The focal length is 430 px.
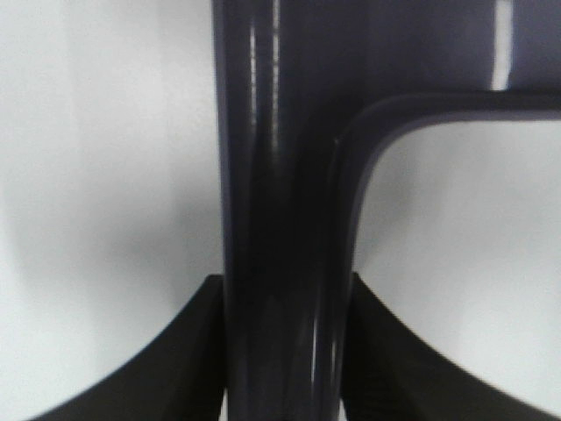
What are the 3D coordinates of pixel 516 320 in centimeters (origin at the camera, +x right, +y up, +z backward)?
(8.0, -4.4, -14.8)

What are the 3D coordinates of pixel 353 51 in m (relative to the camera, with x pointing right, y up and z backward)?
(0.019, 0.035, -0.110)

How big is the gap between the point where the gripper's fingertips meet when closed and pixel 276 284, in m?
0.006

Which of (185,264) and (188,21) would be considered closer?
(188,21)

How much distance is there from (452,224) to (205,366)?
8.6 centimetres

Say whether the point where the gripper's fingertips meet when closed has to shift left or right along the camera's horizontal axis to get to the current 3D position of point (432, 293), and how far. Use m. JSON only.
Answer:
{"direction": "right", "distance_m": 0.050}

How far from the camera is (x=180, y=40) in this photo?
10.9cm

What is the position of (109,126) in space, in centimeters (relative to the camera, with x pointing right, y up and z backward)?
(-4.5, 1.7, -11.7)

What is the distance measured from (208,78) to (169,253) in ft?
0.179

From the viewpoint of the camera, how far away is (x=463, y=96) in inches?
4.67

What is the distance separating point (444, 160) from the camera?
0.408 feet

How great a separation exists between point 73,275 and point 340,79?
0.324ft

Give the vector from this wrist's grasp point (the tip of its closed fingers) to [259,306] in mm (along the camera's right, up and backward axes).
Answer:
(-6, -2, -6)

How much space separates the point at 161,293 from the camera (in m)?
0.138

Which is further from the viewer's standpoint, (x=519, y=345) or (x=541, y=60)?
(x=519, y=345)

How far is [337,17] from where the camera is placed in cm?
10.5

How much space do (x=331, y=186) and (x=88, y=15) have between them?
0.075 meters

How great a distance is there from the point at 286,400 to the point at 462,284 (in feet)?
0.220

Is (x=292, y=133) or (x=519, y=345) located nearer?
(x=292, y=133)

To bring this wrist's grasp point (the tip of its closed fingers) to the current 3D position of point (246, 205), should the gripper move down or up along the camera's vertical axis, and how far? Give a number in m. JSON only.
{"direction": "up", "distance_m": 0.028}

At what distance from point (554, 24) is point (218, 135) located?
3.58 inches

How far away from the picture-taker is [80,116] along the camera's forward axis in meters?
0.115

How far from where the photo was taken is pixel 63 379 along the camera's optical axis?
14.9cm

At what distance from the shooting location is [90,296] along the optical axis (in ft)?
0.451

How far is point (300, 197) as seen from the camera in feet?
0.386
